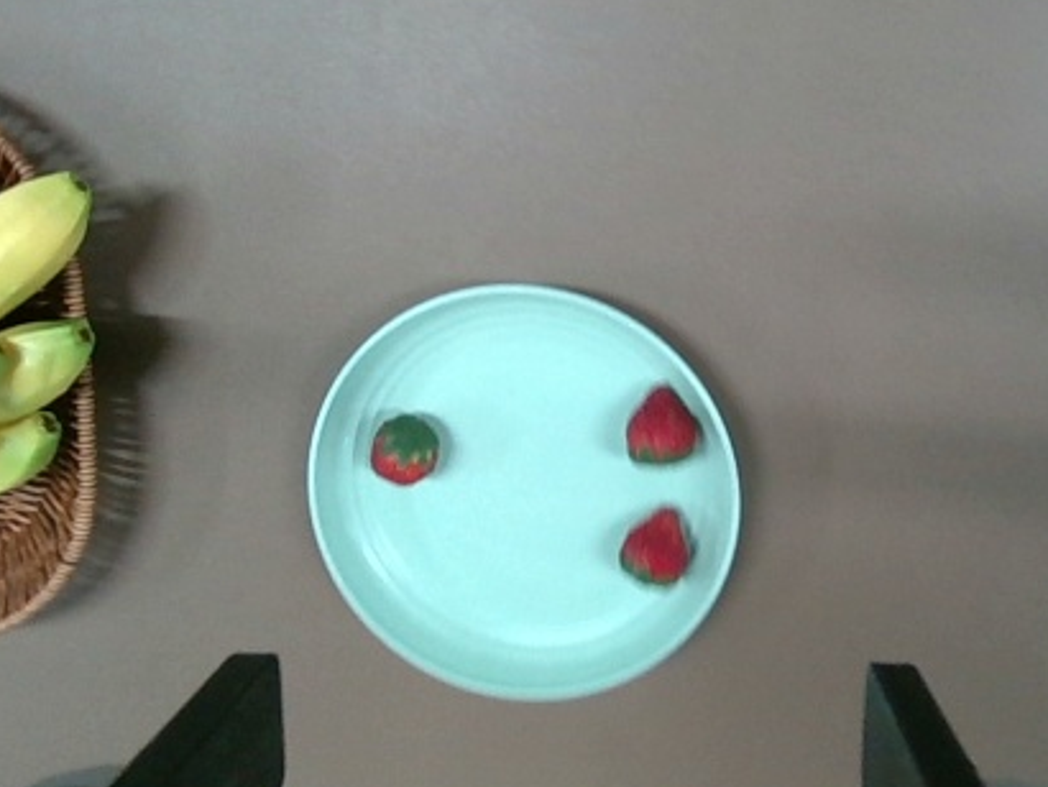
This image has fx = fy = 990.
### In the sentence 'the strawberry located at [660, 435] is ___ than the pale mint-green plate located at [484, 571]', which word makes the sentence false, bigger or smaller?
Bigger.

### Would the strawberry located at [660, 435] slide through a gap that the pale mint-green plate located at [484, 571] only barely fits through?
Yes.

